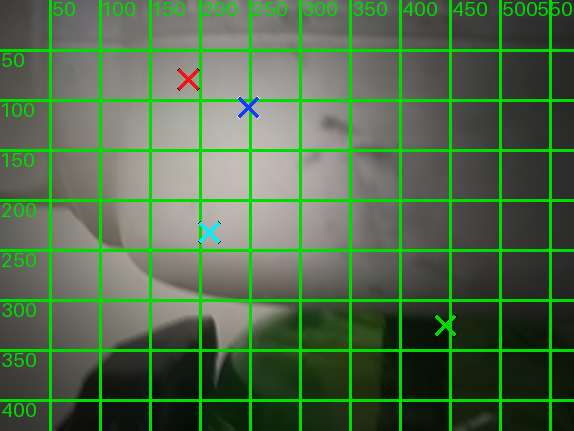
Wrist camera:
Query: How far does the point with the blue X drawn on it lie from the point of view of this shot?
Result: 61 mm.
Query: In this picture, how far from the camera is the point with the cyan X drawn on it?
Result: 63 mm.
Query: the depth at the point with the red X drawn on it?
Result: 63 mm.
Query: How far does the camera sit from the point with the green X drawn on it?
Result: 75 mm.
